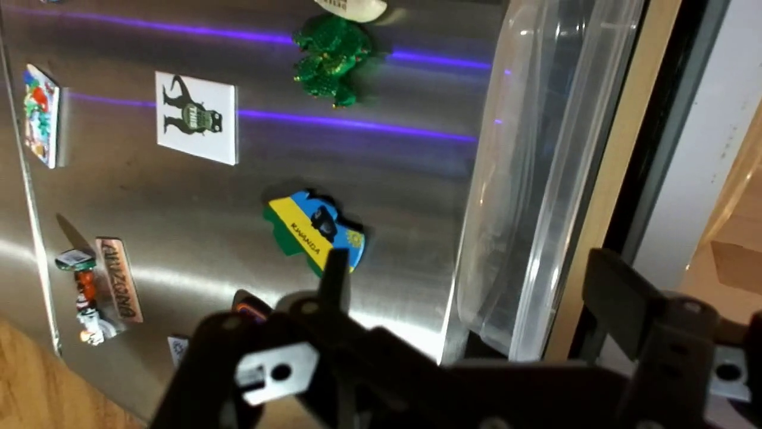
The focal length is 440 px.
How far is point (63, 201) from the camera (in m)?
0.406
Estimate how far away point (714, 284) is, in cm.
44.3
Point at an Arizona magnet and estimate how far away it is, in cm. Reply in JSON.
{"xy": [121, 279], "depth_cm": 40.3}
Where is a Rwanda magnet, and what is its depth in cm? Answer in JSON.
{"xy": [316, 229], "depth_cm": 27.1}
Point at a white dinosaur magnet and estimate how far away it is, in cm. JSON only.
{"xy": [197, 117], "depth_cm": 29.7}
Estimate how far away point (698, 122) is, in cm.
30.2
